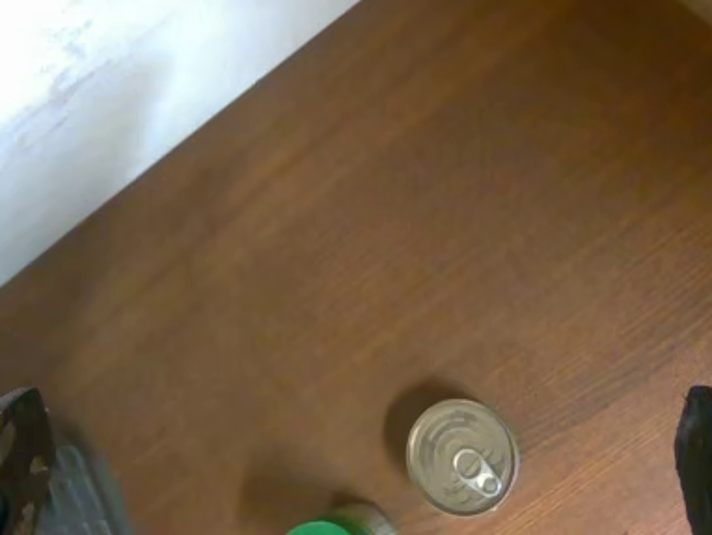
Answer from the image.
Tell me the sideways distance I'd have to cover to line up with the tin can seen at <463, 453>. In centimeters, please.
Best guess: 6.3 centimeters right.
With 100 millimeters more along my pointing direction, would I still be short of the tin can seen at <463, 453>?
Yes
